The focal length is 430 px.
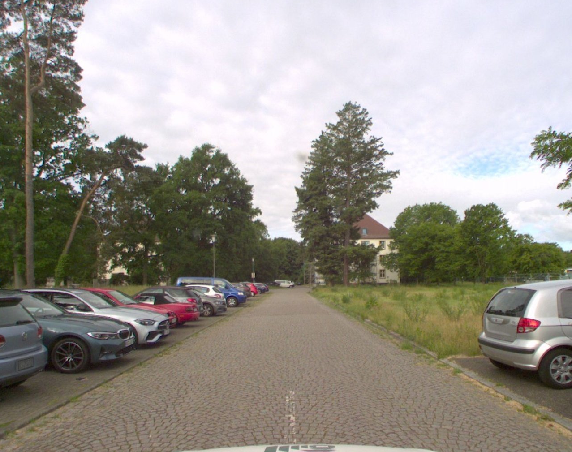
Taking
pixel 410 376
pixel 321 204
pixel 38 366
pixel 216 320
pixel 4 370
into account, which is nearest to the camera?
pixel 4 370

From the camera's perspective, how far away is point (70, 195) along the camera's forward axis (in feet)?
194

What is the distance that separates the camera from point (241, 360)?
8238 millimetres

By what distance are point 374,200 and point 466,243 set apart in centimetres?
1441

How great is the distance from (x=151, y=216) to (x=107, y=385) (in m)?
62.6

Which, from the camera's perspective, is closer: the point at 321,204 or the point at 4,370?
the point at 4,370

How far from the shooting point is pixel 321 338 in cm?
1104

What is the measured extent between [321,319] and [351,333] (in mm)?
4443

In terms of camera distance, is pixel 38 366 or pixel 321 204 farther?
pixel 321 204

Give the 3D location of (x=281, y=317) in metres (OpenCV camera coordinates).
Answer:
(-0.20, 3.83, 17.99)

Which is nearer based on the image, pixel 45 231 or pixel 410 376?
pixel 410 376

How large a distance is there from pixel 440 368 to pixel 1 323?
6818 millimetres

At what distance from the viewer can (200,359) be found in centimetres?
849

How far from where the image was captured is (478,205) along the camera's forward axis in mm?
58527

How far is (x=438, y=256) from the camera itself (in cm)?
7469

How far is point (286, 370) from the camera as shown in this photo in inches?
283

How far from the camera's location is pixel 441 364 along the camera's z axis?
788cm

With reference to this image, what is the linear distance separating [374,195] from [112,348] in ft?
202

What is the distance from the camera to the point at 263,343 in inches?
412

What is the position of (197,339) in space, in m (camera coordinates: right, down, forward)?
(-2.53, 3.21, 12.18)

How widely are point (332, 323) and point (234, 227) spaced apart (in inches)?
2547

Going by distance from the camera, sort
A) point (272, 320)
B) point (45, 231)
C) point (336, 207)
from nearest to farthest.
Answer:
point (272, 320)
point (45, 231)
point (336, 207)

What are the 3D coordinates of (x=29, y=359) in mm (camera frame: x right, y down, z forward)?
(-3552, 1840, 5909)
